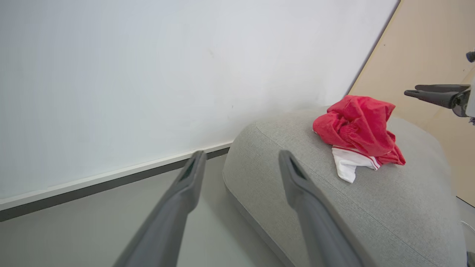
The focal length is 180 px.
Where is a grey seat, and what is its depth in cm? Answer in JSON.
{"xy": [396, 208], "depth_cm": 33.3}
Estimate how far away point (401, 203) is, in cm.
34.1
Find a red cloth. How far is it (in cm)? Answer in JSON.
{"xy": [350, 128], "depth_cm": 39.5}
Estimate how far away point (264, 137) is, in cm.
47.3
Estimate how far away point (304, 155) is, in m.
0.421
